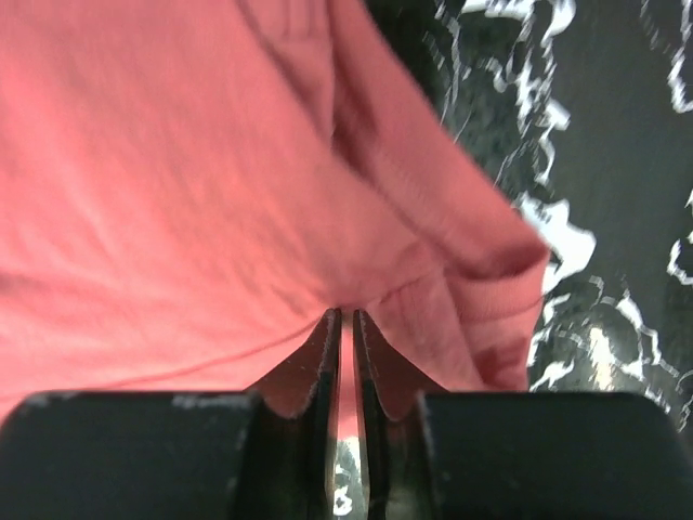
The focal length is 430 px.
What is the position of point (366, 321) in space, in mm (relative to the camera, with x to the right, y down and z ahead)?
(5, 18, 133)

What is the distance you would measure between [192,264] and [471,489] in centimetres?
13.4

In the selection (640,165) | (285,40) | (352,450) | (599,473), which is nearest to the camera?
(599,473)

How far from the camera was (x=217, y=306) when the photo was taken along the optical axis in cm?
15.6

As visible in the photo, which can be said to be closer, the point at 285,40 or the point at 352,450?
the point at 285,40

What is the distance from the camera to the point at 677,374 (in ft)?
0.60

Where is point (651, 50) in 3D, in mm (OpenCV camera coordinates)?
(89, -63, 124)

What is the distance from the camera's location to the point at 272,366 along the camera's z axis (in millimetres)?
169

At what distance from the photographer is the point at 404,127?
129 mm

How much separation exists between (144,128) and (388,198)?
3.04 inches

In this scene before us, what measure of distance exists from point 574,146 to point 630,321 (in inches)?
3.13

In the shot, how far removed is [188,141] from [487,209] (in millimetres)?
98

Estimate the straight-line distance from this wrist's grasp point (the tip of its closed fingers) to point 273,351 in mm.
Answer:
36

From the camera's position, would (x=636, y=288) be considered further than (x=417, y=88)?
Yes

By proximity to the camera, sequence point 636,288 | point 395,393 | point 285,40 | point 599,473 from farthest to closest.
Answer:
point 636,288
point 285,40
point 395,393
point 599,473

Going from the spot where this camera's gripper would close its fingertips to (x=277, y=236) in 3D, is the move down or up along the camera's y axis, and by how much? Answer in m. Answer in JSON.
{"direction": "up", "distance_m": 0.029}

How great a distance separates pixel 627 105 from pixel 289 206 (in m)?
0.11

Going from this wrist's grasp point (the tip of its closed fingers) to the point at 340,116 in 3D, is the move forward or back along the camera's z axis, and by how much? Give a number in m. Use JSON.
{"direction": "back", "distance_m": 0.022}

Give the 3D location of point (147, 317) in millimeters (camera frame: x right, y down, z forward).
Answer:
(-76, 20, 158)

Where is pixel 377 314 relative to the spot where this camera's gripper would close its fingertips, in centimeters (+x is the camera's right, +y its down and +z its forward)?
(1.1, -0.1, 0.3)

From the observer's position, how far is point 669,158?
13.9cm

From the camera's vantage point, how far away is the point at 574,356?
17.7cm

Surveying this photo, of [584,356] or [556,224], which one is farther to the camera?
[584,356]

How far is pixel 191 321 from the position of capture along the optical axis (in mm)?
159

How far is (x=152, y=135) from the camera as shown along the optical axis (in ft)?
0.42

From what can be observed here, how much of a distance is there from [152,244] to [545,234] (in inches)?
5.42

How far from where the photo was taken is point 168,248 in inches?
5.69
